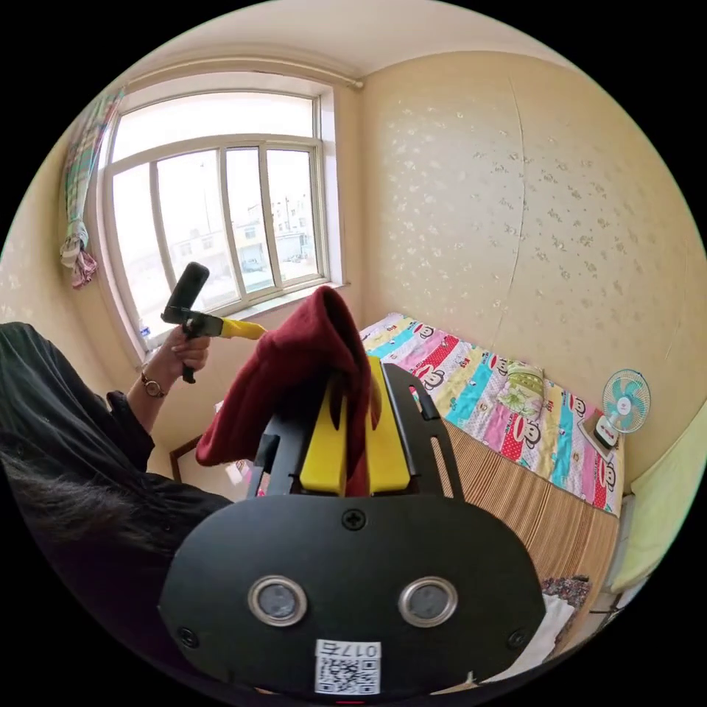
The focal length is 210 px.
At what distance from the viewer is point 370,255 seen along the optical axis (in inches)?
68.62

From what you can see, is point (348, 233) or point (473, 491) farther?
point (348, 233)

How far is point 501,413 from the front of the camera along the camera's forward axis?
90.6 cm

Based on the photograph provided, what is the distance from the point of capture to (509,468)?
0.667m

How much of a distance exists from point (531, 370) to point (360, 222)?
179.0 centimetres

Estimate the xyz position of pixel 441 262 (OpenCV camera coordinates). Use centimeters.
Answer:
(65.2, -72.5, 133.6)

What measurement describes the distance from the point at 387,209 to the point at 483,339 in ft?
4.229

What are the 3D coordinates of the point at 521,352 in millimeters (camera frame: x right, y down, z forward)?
(1163, -62, 1140)

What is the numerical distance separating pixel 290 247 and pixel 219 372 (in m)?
1.128

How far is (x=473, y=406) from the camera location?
959mm

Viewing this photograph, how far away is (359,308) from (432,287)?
2.465 feet

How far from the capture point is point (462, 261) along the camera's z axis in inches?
47.89

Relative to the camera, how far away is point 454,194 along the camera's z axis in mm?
1012

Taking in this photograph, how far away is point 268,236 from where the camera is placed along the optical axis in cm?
131.6

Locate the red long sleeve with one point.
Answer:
[294, 375]

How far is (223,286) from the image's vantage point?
1.269 m

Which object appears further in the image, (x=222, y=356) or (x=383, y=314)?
(x=383, y=314)

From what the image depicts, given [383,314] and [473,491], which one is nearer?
[473,491]
